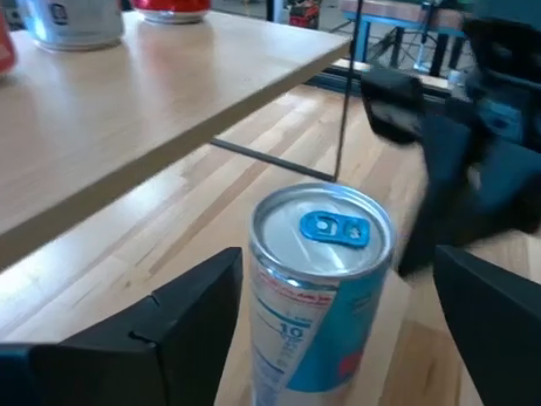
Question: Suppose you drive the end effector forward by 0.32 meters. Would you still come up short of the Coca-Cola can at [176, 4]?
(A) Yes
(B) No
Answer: (B) No

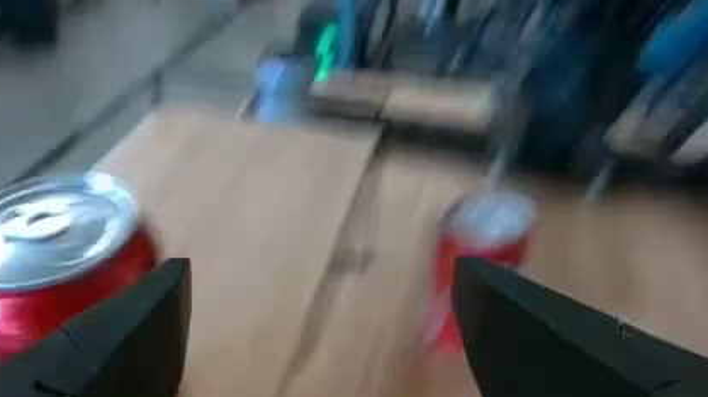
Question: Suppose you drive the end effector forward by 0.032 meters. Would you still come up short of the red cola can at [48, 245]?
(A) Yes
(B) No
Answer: (A) Yes

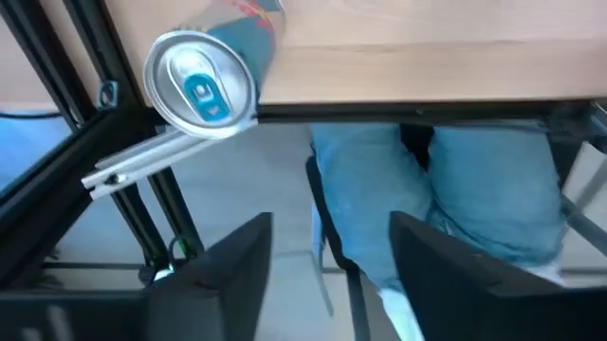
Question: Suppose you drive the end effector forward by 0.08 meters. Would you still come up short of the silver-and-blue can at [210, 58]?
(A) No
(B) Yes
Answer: (A) No

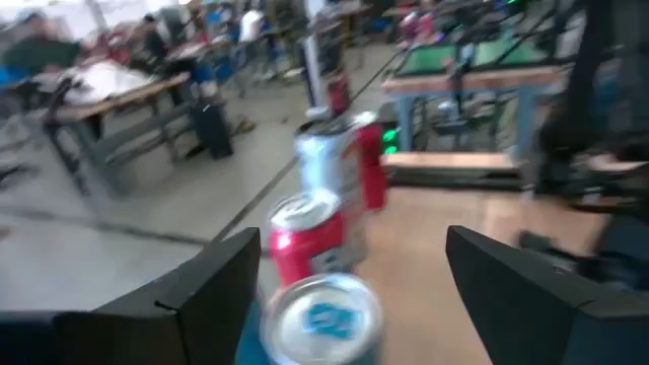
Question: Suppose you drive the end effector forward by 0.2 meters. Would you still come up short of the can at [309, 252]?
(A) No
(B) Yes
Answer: (A) No

